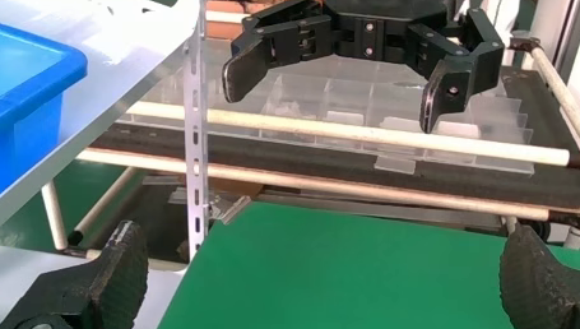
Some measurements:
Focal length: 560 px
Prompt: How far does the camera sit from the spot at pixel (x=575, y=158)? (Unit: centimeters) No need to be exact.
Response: 99 centimeters.

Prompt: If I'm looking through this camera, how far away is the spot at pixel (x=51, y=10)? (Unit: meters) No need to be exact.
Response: 0.47 meters.

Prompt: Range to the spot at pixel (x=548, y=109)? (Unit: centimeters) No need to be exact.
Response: 121 centimeters.

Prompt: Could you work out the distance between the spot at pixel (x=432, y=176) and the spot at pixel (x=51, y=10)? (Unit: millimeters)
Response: 742 millimeters.

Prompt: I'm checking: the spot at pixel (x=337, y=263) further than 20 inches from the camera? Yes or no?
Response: Yes.

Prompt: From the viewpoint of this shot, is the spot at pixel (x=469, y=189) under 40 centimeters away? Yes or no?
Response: No.

